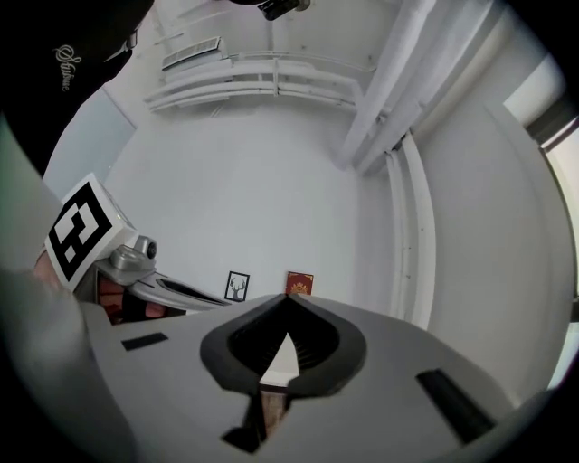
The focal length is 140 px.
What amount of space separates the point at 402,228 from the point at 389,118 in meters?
0.706

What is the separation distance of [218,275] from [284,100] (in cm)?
213.5

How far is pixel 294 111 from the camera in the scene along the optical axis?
4.439 feet

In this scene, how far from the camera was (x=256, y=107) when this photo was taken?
1359mm

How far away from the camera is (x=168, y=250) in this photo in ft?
2.930

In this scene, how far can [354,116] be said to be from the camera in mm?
1413

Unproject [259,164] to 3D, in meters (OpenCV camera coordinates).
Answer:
(-0.280, -0.564, 1.125)

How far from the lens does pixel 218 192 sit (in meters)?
1.041

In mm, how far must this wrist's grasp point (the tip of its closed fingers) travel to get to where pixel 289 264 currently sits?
856

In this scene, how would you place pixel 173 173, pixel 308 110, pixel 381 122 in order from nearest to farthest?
1. pixel 381 122
2. pixel 173 173
3. pixel 308 110

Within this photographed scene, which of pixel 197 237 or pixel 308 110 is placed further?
pixel 308 110

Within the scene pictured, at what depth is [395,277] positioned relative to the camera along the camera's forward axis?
0.651 meters

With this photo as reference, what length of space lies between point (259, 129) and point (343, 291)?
1.692 metres

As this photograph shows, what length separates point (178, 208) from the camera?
38.84 inches

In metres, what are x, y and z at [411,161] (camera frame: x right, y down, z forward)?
(0.738, -0.409, 0.628)

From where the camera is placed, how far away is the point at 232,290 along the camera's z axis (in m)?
0.858

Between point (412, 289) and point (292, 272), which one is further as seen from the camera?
point (292, 272)

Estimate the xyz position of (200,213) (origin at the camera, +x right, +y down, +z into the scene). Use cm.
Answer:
(-73.4, -11.4, 98.8)

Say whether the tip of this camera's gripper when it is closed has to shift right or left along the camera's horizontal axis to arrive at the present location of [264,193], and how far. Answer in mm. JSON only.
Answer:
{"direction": "left", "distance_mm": 202}

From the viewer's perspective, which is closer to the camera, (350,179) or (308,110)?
(350,179)

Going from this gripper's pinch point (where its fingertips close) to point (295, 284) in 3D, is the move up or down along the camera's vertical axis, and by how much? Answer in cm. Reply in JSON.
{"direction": "down", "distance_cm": 32.1}

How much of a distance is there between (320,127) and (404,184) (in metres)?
1.111

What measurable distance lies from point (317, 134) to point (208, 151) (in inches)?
44.39

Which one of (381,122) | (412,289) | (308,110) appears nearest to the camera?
(412,289)

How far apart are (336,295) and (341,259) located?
0.259 meters

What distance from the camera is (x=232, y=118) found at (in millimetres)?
1290

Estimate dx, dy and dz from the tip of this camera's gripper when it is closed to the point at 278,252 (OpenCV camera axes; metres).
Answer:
(-0.083, 0.123, 0.848)
